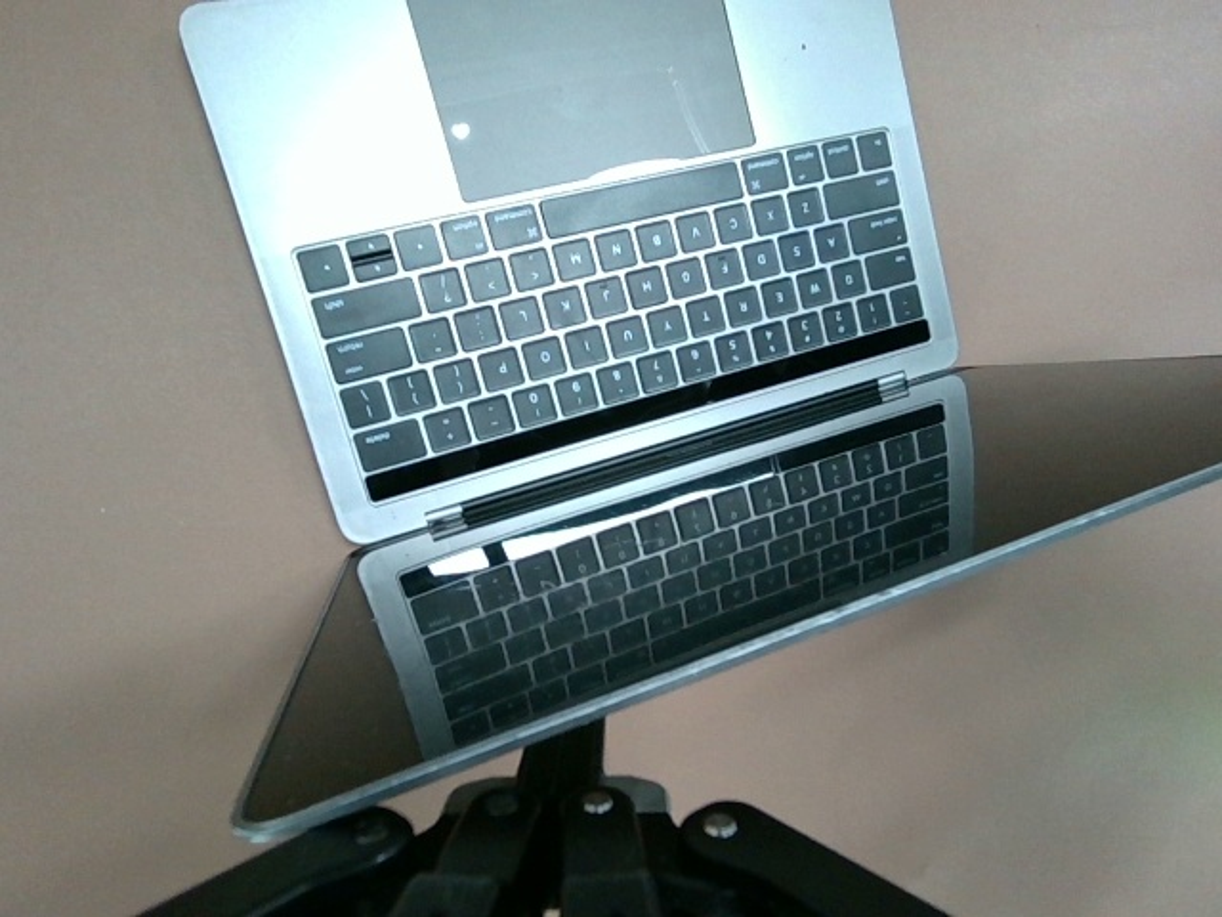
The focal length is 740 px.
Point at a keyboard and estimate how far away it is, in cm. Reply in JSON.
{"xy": [587, 314], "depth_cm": 31.9}
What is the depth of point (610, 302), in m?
0.321
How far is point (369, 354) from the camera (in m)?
0.297
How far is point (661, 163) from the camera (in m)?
0.322
